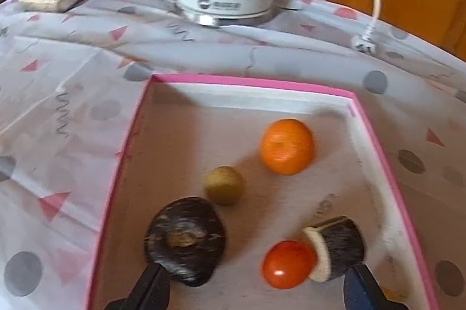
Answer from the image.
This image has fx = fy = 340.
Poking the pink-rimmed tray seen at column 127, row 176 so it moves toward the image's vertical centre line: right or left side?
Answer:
left
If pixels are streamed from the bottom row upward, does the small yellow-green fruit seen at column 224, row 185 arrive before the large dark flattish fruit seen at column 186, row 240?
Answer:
no
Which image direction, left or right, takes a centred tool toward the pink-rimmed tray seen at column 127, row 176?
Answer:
left
